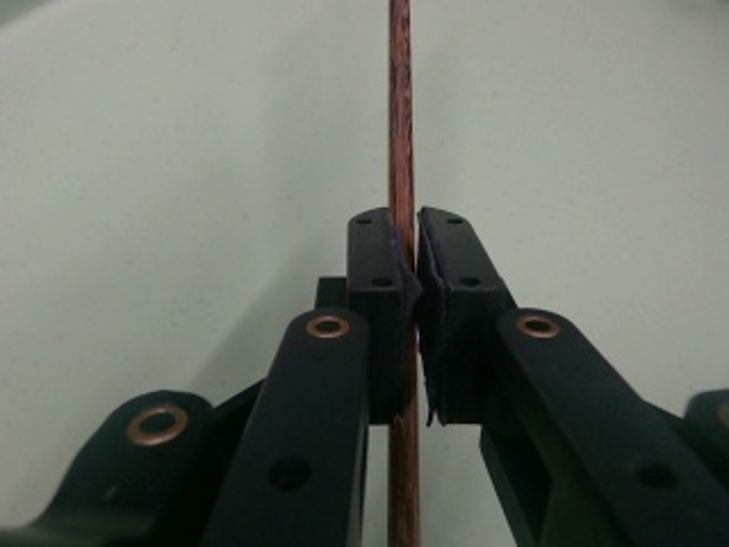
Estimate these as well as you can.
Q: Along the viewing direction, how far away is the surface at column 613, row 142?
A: 188 mm
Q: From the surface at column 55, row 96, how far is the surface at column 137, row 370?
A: 90 mm
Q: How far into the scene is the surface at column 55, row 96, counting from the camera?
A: 149 mm
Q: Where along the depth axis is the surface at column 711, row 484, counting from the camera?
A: 49 mm
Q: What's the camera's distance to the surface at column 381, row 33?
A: 190 mm
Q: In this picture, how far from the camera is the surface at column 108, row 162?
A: 142 mm
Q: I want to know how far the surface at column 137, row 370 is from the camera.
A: 119 mm
